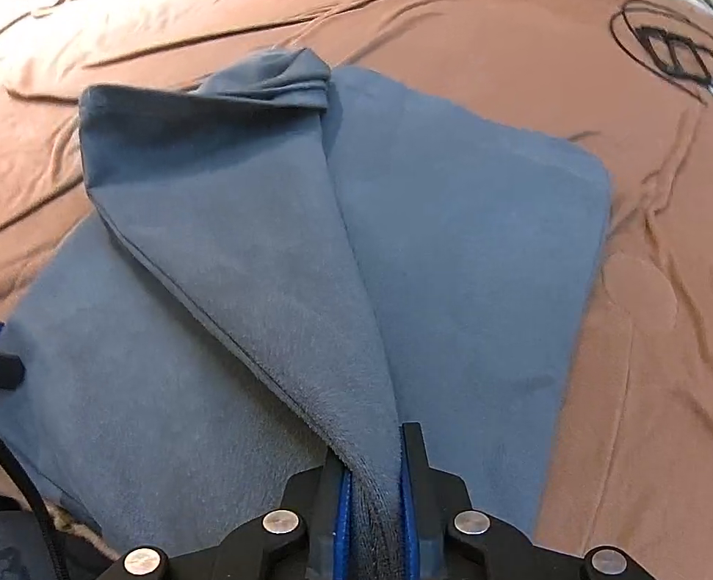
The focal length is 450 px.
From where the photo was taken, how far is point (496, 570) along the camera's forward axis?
0.211 ft

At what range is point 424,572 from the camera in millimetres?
69

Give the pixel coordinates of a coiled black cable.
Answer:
(675, 45)

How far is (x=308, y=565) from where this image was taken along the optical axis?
0.07 m

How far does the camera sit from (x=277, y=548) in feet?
0.23
